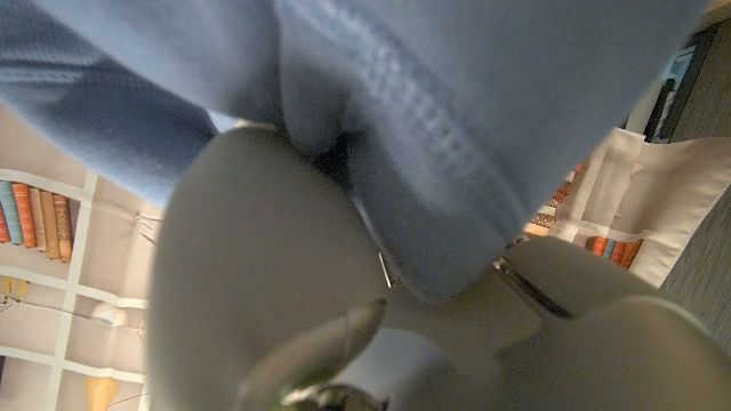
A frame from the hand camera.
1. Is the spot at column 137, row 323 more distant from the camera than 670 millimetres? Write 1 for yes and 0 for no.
0
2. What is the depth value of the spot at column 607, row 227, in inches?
That's 21.5 inches.
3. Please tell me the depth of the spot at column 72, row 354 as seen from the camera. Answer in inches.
It's 18.5 inches away.
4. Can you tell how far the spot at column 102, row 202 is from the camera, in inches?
The spot at column 102, row 202 sits about 17.3 inches away.
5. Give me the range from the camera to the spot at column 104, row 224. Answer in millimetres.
Roughly 443 millimetres from the viewpoint.
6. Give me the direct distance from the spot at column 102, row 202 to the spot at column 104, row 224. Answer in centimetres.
They're about 3.5 centimetres apart.
